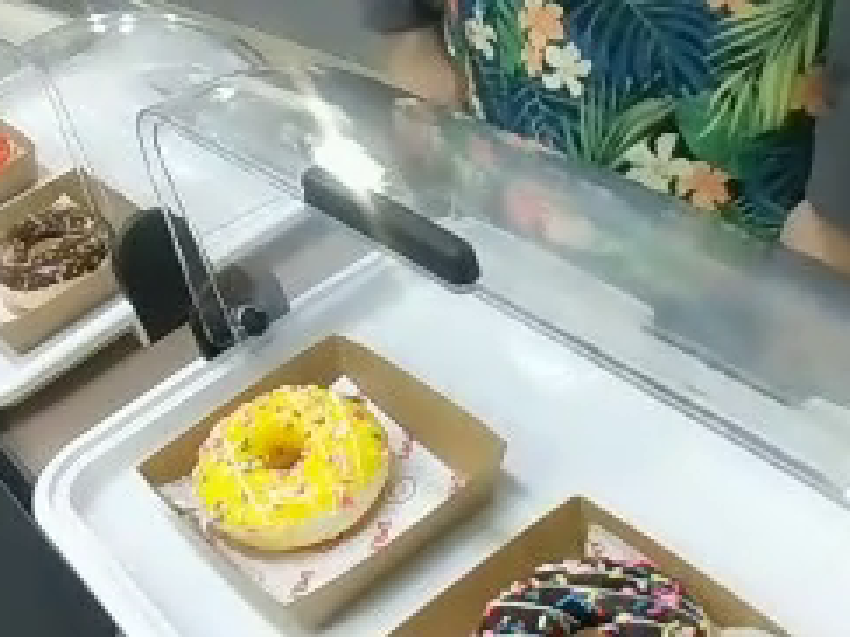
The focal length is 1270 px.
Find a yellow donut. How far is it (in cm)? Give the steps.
Location: (292, 470)
Endpoints: (202, 499), (385, 438)
Size in the image = sqrt((385 - 202)**2 + (499 - 438)**2) = 193 px
True size ~ 9.2 cm
Depth = focal length * true size / size in the image = 1270 * 9.2 / 193 = 60.5 cm
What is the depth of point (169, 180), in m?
0.665
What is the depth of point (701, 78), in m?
0.644
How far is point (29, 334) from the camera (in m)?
0.777
